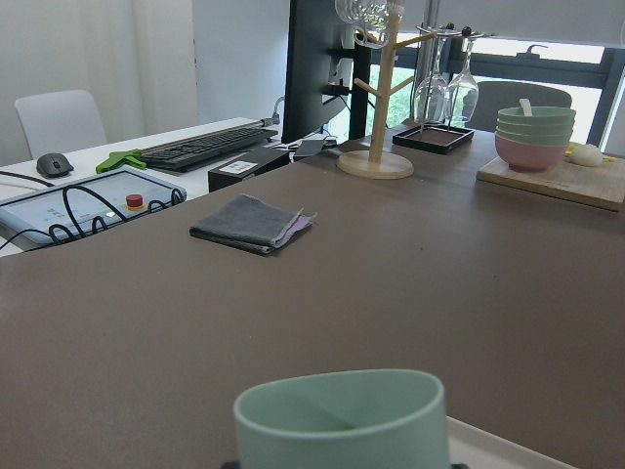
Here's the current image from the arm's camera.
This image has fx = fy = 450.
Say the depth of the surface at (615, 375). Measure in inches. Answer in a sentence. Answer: The range from the camera to the surface at (615, 375) is 15.0 in.
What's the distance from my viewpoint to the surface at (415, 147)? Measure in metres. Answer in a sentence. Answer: The camera is separated from the surface at (415, 147) by 1.018 m.
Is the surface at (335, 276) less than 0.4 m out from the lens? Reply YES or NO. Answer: NO.
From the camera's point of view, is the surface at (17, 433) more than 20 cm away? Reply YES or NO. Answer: YES.
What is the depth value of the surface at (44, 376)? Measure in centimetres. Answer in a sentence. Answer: The depth of the surface at (44, 376) is 34.8 cm.
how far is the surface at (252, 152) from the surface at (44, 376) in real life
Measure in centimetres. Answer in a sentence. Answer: In the real scene, the surface at (44, 376) and the surface at (252, 152) are separated by 77.5 cm, point to point.
